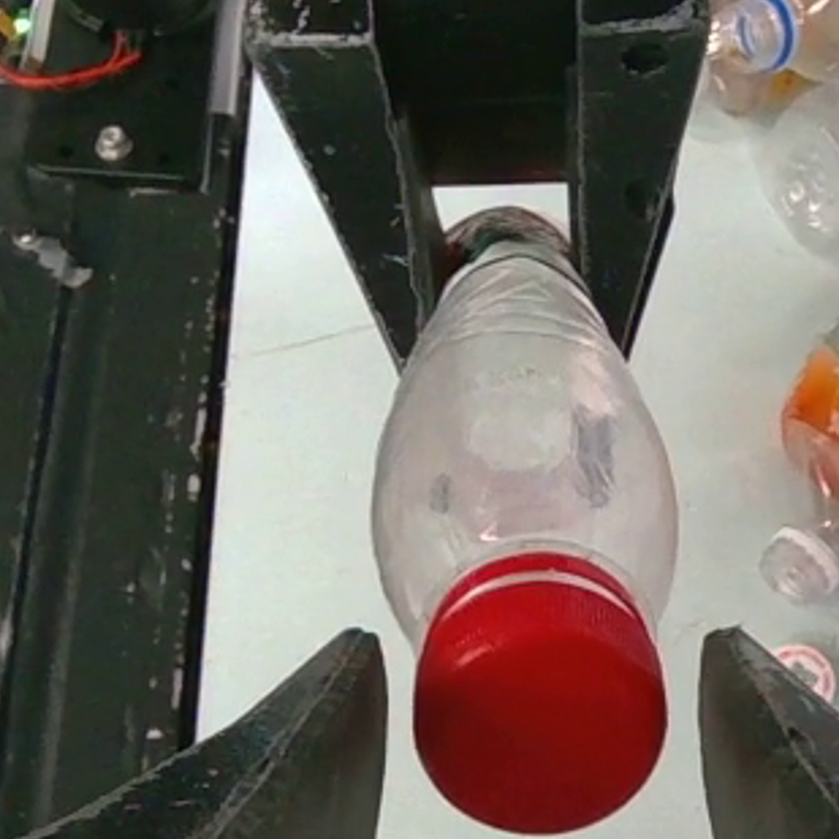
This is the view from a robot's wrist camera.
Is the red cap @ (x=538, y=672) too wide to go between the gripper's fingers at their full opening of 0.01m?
yes
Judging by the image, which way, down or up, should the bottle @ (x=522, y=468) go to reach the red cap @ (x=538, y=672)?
down
